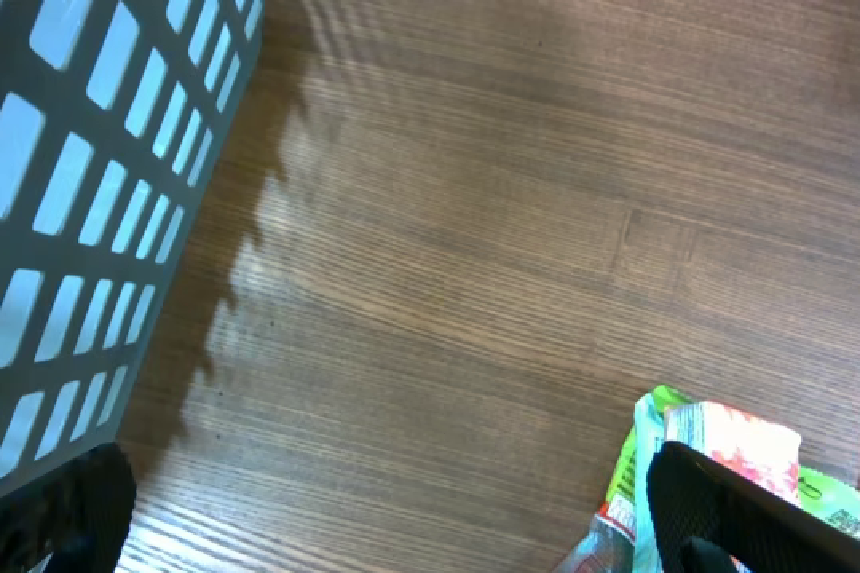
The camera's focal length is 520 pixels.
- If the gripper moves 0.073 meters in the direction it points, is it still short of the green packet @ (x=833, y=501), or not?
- yes
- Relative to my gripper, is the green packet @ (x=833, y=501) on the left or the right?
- right
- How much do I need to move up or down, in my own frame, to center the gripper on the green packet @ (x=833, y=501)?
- down by 0.132 meters
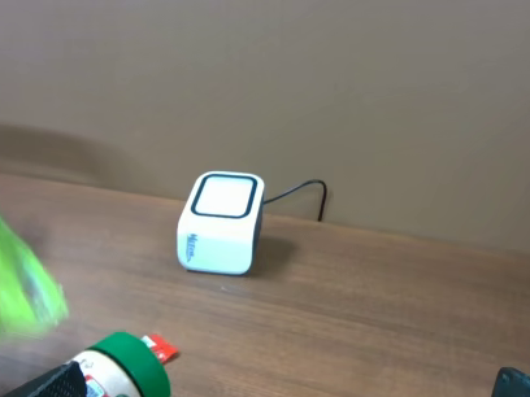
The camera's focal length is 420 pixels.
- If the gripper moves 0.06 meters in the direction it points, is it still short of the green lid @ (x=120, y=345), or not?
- yes
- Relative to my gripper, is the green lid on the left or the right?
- left
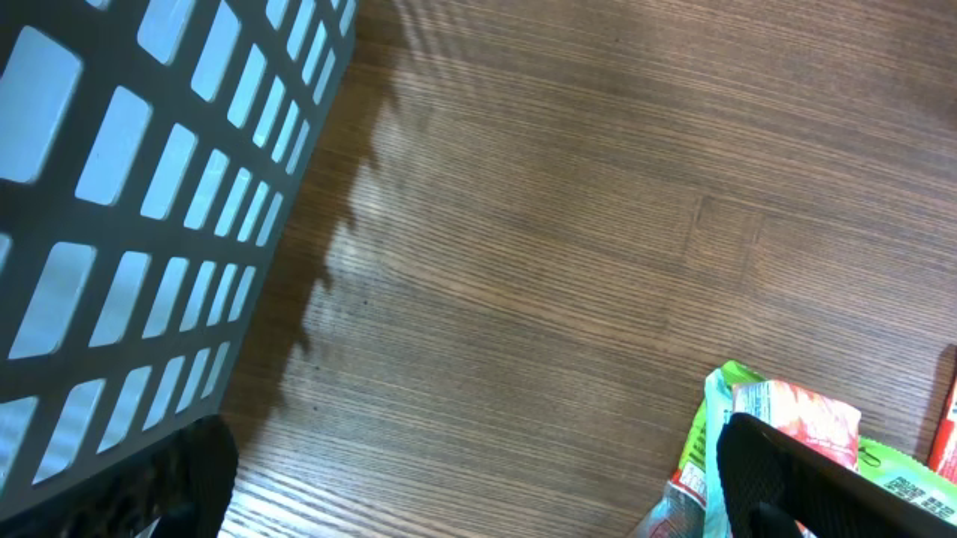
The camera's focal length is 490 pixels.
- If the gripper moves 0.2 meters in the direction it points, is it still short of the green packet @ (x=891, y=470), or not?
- no
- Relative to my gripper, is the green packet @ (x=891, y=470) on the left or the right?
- right
